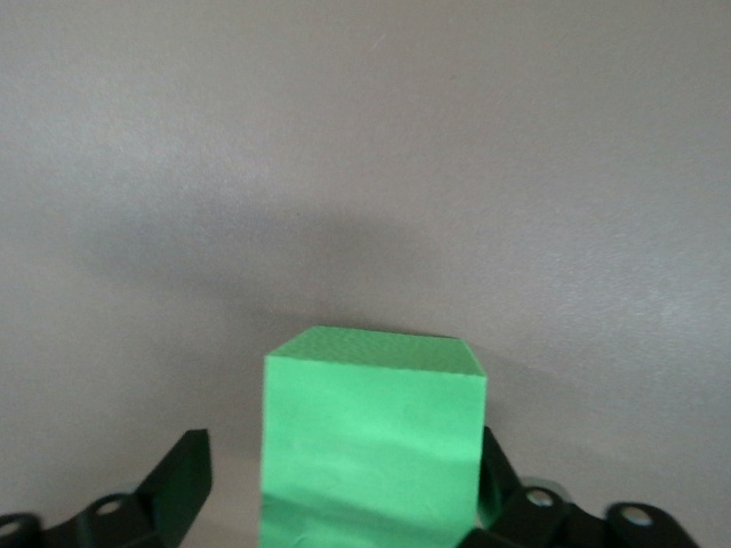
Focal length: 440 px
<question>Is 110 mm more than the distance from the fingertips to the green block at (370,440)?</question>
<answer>yes</answer>
